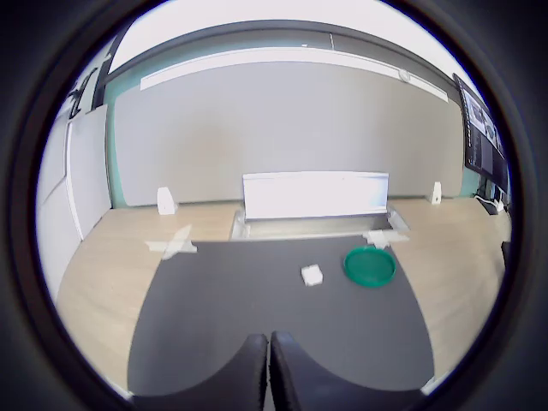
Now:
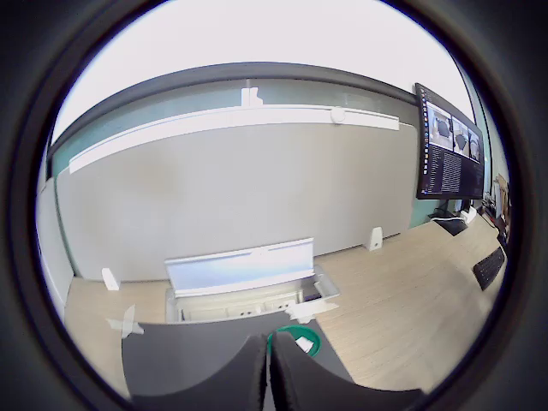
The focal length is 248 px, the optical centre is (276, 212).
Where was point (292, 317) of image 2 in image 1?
[369, 240]
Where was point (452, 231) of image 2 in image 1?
[489, 211]
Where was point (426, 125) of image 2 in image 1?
[466, 107]
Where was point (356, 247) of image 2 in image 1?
[420, 199]
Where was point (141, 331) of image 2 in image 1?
[193, 250]
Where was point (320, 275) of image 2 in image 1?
[392, 212]
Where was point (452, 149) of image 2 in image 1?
[485, 135]
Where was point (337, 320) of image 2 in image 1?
[409, 251]
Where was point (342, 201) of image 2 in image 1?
[412, 147]
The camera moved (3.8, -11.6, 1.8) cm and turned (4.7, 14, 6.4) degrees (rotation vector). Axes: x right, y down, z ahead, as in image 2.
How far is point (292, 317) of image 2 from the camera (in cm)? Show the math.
In image 1: (369, 240)
Lens distortion: too large to triangulate
Depth: about 39.2 cm
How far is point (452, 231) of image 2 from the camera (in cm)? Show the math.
In image 1: (489, 211)
Lens distortion: too large to triangulate
Depth: about 60.2 cm
